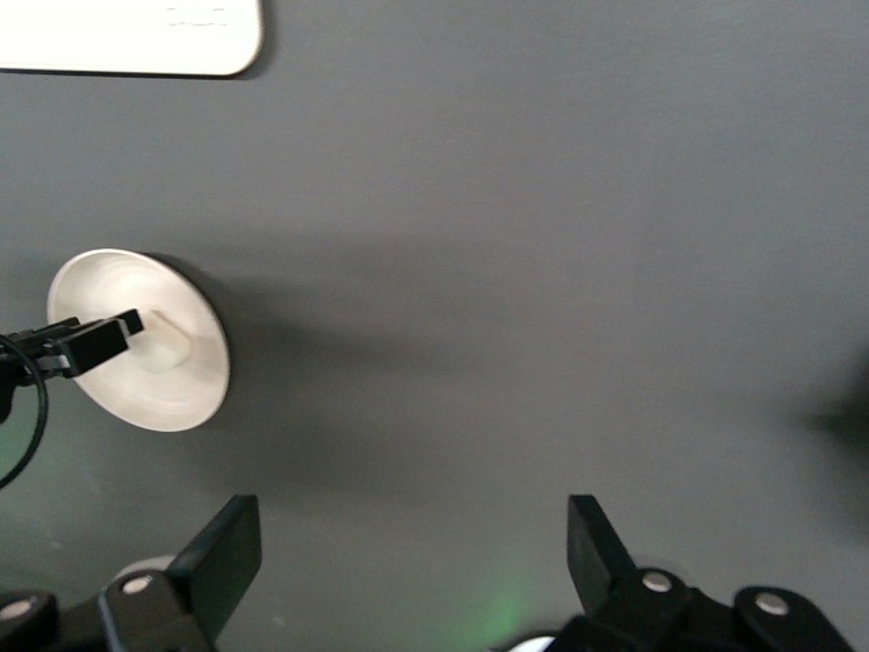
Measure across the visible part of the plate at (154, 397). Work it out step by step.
Physical size ≈ 19.7 cm
Edge pixels: (101, 249), (183, 429)
Size in the image = sqrt((183 - 101)^2 + (429 - 249)^2) = 198 px
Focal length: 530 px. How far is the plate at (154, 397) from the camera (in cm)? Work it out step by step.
Depth = focal length * physical size / size in the image = 530 * 19.7 / 198 = 52.7 cm
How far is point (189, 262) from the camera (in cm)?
50.2
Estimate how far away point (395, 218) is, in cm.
44.3
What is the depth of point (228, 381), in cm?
52.2
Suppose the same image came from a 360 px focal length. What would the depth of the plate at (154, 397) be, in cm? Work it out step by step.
Depth = focal length * physical size / size in the image = 360 * 19.7 / 198 = 35.8 cm
